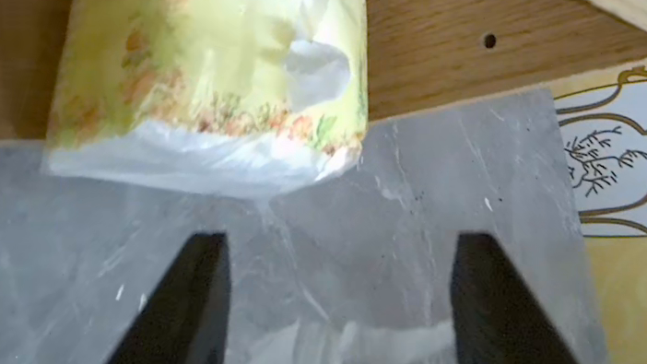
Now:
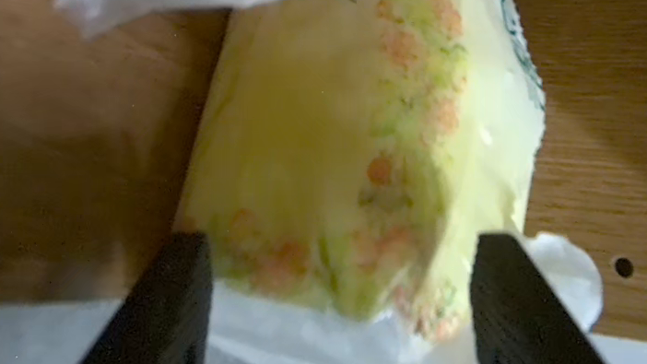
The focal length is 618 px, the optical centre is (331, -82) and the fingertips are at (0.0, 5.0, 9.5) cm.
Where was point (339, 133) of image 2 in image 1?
[113, 27]
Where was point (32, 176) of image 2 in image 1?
out of view
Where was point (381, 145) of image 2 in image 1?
[133, 25]
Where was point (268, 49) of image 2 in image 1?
out of view
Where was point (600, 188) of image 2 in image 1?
out of view
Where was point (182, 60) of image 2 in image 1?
out of view
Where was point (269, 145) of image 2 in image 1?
[84, 50]
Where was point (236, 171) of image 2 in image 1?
[72, 73]
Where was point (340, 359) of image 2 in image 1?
[152, 162]
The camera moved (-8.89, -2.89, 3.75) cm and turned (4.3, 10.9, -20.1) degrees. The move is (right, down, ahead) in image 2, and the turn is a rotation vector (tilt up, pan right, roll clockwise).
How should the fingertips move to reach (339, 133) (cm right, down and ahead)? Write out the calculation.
Same point in image 1: (113, 27)
Lens distortion: small
Corrected for the turn = (113, 27) rotated by (-4.3, -10.9, 20.1) degrees = (-69, -25)
Disparity in x = -69 − 339 = -408 px
Pixels from centre = -69 − 331 = -400 px
Depth = (focal length × move right − pixels from centre × move ahead) / disparity = (618 × (-8.89) − (-400) × 3.75) / (-408) = (-5494.02 − (-1500)) / (-408) = -3994.02 / (-408) = 9.8 cm
Right of the camera ≈ 0.1 cm
Down from the camera ≈ 3.2 cm
Offset = (right, down, depth) − fingertips = (0.1, 3.2, 9.8) − (0.0, 5.0, 9.5) = (0.1, -1.8, 0.3) cm
Between the fingers? maybe
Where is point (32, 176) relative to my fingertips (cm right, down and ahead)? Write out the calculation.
Same point in image 1: out of view, so can't triangulate
Depth by eye ≈ 8.6 cm
Right of the camera ≈ -4.1 cm
Down from the camera ≈ 3.4 cm
Offset = (right, down, depth) − fingertips = (-4.1, 3.4, 8.6) − (0.0, 5.0, 9.5) = (-4.1, -1.6, -0.9) cm
Between the fingers? no
